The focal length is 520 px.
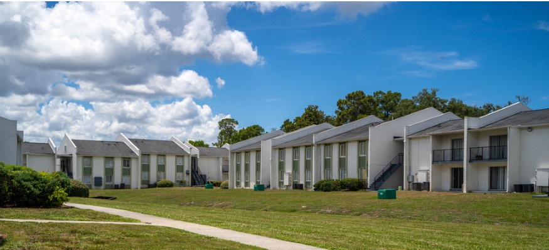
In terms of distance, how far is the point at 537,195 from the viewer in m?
33.1

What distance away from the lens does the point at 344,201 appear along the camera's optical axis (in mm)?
34219

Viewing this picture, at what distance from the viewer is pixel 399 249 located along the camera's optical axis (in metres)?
13.5

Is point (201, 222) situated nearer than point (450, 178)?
Yes

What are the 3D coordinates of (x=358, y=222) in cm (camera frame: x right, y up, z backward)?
(366, -422, -2280)

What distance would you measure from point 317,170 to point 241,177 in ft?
61.5

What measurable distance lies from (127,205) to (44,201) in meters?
7.85

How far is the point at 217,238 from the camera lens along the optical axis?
14.2 m

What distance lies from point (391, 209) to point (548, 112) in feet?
69.4

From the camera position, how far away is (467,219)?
82.4ft

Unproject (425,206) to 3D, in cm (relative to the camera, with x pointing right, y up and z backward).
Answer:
(843, -458, -2931)

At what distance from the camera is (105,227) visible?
1524cm

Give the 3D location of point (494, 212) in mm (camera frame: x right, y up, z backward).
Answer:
(10991, -4381, -26219)

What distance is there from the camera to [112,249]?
1187 centimetres

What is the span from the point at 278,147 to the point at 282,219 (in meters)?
42.7

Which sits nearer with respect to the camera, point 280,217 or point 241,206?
point 280,217

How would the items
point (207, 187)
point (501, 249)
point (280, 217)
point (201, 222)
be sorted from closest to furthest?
point (501, 249)
point (201, 222)
point (280, 217)
point (207, 187)

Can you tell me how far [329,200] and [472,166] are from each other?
15.1 m

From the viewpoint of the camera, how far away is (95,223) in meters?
16.2

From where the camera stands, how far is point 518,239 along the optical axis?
57.5 feet

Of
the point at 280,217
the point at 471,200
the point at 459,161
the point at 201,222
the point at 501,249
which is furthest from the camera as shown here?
the point at 459,161

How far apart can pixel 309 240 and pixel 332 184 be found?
120 ft

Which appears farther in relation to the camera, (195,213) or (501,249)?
(195,213)
